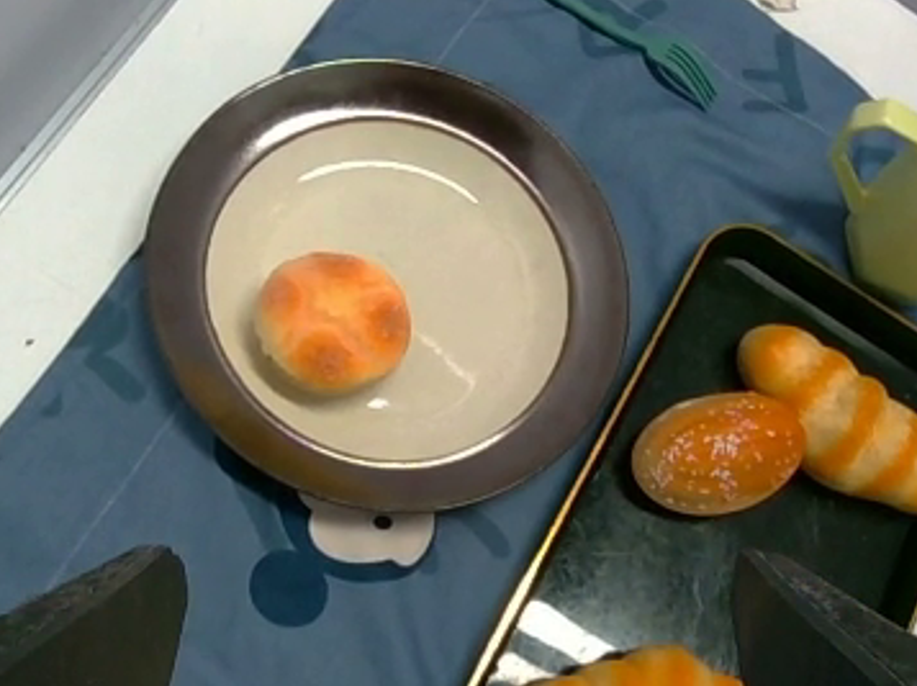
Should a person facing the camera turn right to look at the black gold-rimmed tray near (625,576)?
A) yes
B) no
B
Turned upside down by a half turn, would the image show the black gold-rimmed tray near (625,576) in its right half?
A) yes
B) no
B
